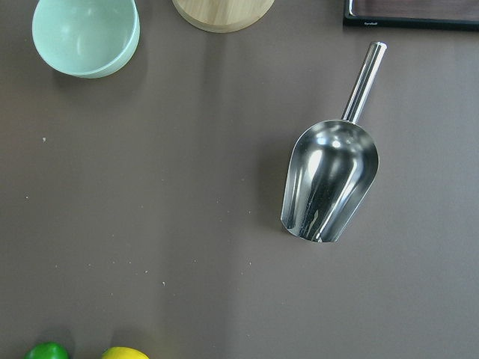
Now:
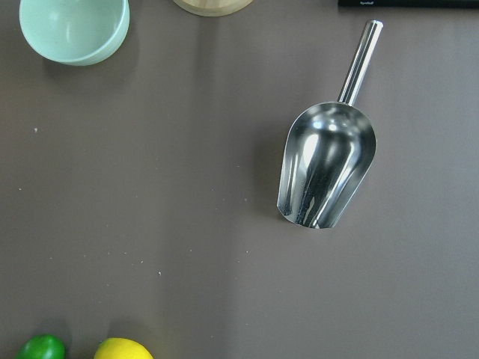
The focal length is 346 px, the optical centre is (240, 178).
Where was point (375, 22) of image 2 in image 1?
[379, 44]
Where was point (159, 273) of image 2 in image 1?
[164, 283]
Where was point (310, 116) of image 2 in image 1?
[315, 132]
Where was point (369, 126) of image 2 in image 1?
[372, 144]
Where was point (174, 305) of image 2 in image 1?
[177, 315]
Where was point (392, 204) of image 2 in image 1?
[393, 219]
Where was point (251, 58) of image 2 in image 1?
[257, 74]
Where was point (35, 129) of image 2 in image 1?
[44, 139]
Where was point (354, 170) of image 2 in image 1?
[356, 185]
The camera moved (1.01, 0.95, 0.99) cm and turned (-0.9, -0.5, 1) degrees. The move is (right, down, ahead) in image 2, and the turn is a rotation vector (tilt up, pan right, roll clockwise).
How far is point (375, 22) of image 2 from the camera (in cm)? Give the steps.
Same point in image 1: (379, 44)
Lens distortion: small
Without the rotation = (379, 44) rotated by (0.9, 0.5, -1) degrees = (381, 35)
Parallax in y = 35 - 22 = 13 px
Pixels from centre = 35 - 178 = -143 px
Depth = (focal length * move down - pixels from centre * move ahead) / parallax = (346 * 0.95 - (-143) * 0.99) / 13 = (328.7 - (-141.57)) / 13 = 470.27 / 13 = 36.2 cm
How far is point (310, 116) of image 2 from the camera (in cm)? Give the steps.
Same point in image 1: (315, 132)
Lens distortion: small
Without the rotation = (315, 132) rotated by (0.9, 0.5, -1) degrees = (317, 125)
Parallax in y = 125 - 116 = 9 px, too small to triangulate
Depth ~ 39.6 cm
